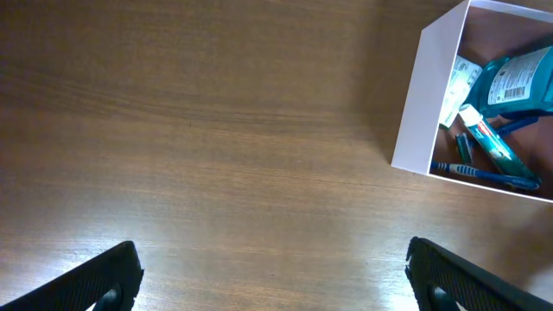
left/right shift for the blue bottle located at (511, 92) ... 262 mm to the right
the toothpaste tube located at (507, 162) L/R of the fingertips ... right
the blue toothbrush located at (458, 168) left-right offset from the fingertips ... 247 mm to the right
range to the blue bottle located at (511, 92) ... 309 mm
the toothpaste tube located at (507, 162) depth along approach from fingertips ... 249 mm
